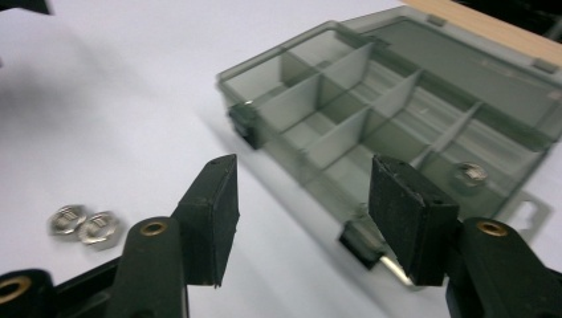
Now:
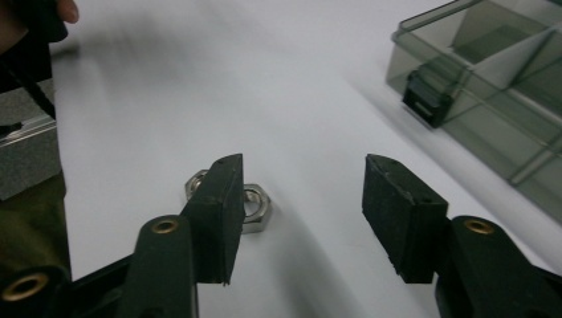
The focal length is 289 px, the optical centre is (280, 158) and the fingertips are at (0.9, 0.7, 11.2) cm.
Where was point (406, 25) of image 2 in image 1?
[224, 76]
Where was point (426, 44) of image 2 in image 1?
[234, 91]
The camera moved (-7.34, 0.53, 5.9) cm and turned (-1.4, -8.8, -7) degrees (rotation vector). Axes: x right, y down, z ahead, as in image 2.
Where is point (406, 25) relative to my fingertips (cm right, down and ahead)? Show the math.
Same point in image 1: (224, 76)
Lens distortion: small
Corrected for the turn = (224, 76) rotated by (1.4, 8.8, 7) degrees = (279, 66)
Parallax in x = 279 - 406 = -127 px
Pixels from centre = 279 - 280 = -1 px
Depth = (focal length * move right - pixels from centre * move ahead) / parallax = (289 * (-7.34) - (-1) * 5.9) / (-127) = (-2121.26 - (-5.9)) / (-127) = -2115.36 / (-127) = 16.7 cm
Right of the camera = (x - centre x) * depth / focal length = (406 - 280) * 16.7 / 289 = 7.3 cm
Down from the camera = (y - centre y) * depth / focal length = (25 - 158) * 16.7 / 289 = -7.7 cm
From the fingertips = (right, down, depth) - fingertips = (7.3, -7.7, 16.7) - (0.9, 0.7, 11.2) = (6.4, -8.4, 5.5) cm
Between the fingers? no
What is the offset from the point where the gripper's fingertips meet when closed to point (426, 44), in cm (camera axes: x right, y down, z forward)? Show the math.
Same point in image 1: (234, 91)
Lens distortion: small
Corrected for the turn = (234, 91) rotated by (1.4, 8.8, 7) degrees = (287, 82)
Parallax in x = 287 - 426 = -139 px
Pixels from centre = 287 - 280 = 7 px
Depth = (focal length * move right - pixels from centre * move ahead) / parallax = (289 * (-7.34) - 7 * 5.9) / (-139) = (-2121.26 - 41.3) / (-139) = -2162.56 / (-139) = 15.6 cm
Right of the camera = (x - centre x) * depth / focal length = (426 - 280) * 15.6 / 289 = 7.9 cm
Down from the camera = (y - centre y) * depth / focal length = (44 - 158) * 15.6 / 289 = -6.2 cm
From the fingertips = (right, down, depth) - fingertips = (7.9, -6.2, 15.6) - (0.9, 0.7, 11.2) = (7.0, -6.9, 4.4) cm
Between the fingers? no
